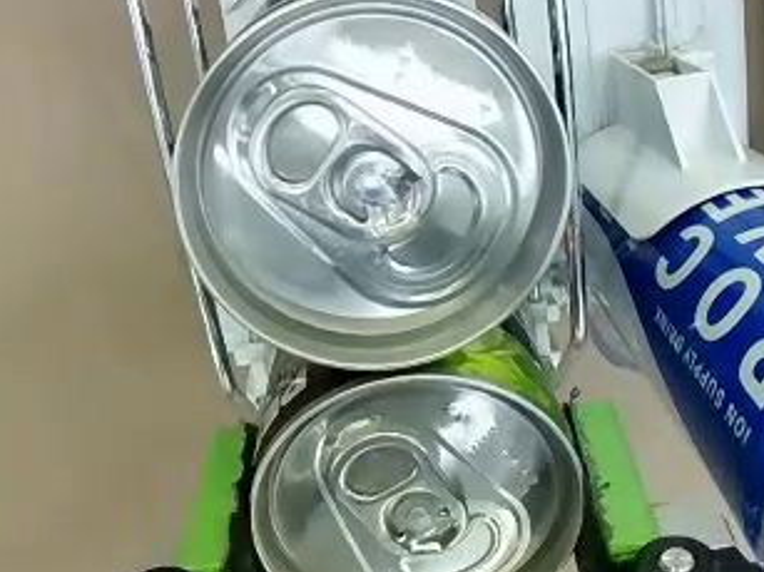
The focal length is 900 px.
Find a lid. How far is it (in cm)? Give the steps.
Position in the image: (377, 172)
Endpoints: (244, 321), (500, 33)
Apparent size = √((500 − 244)² + (321 − 33)²) = 385 px
True size ≈ 5.1 cm
Depth = focal length × true size ÷ apparent size = 900 × 5.1 ÷ 385 = 11.9 cm
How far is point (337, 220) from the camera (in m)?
0.116
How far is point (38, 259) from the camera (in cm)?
25.1
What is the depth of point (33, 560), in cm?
28.7
